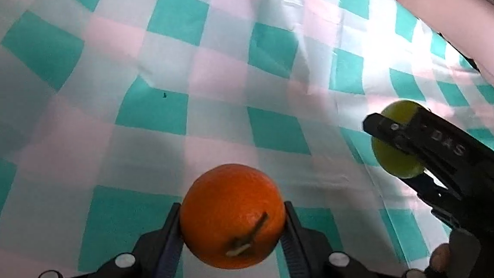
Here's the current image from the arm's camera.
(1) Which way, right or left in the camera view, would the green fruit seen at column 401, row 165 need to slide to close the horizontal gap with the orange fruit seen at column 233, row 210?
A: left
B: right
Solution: A: left
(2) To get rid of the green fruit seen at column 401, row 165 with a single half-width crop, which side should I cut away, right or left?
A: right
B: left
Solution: A: right
